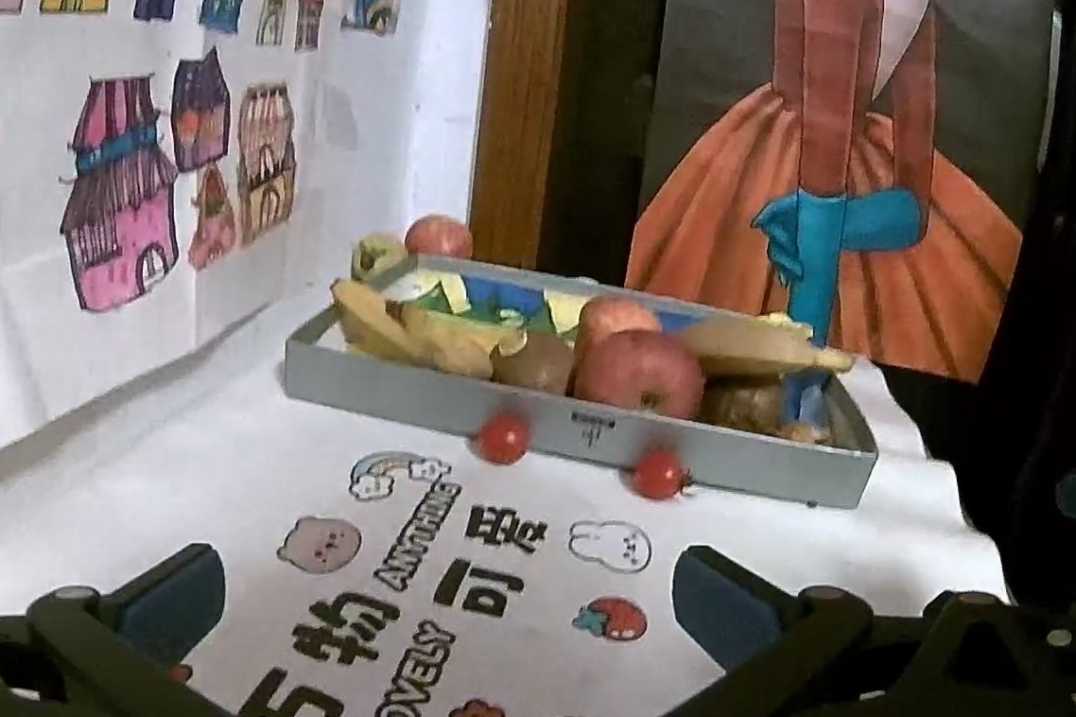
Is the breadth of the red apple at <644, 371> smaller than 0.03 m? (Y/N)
N.
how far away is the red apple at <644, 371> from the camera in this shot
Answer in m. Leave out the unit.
0.363
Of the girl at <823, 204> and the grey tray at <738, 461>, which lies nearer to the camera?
grey tray
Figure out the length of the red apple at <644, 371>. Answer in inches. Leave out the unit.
2.7
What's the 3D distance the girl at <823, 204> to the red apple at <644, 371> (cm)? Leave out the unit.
64.9
